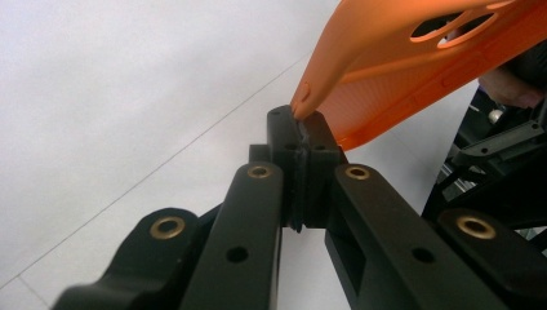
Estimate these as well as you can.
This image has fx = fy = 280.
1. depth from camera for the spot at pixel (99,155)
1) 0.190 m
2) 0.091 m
1
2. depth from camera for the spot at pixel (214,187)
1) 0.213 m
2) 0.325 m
1
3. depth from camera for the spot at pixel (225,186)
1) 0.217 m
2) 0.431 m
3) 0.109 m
1
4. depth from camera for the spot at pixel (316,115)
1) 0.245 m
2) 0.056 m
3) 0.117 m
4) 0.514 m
3
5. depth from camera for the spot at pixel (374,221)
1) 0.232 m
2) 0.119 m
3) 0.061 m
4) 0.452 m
3
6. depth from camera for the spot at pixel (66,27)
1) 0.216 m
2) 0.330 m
1
